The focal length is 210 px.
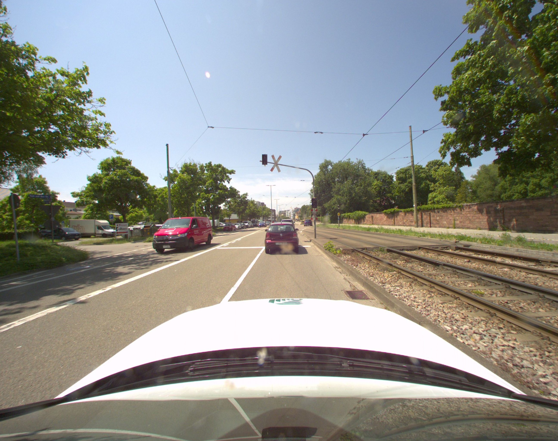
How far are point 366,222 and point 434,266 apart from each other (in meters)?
32.7

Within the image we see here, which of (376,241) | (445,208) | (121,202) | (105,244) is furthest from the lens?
(121,202)

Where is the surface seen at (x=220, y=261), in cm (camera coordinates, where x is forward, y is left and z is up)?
(810, 243, -163)

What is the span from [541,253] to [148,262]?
1417cm

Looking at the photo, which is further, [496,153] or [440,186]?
[440,186]

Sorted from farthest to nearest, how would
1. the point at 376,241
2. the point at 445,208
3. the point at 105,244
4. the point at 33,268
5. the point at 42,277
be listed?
1. the point at 105,244
2. the point at 445,208
3. the point at 376,241
4. the point at 33,268
5. the point at 42,277

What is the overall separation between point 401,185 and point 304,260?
282 feet

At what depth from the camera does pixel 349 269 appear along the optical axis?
593cm

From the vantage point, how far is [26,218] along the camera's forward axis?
2823cm

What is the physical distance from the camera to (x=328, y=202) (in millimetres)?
54590

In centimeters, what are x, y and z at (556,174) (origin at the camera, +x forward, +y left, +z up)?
(4747, -6230, 1009)

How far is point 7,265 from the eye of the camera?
26.3 ft

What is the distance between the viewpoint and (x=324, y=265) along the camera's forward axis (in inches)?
274

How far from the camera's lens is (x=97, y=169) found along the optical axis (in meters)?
25.4

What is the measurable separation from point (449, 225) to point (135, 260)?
23.2 meters

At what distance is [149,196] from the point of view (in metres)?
27.9

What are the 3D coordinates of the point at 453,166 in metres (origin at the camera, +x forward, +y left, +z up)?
(15.82, -12.88, 3.90)

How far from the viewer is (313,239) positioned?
15007 millimetres

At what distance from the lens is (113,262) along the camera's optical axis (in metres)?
9.41

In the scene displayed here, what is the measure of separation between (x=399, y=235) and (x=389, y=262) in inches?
409

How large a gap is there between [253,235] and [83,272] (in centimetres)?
1716

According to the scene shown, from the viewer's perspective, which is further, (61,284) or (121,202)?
(121,202)
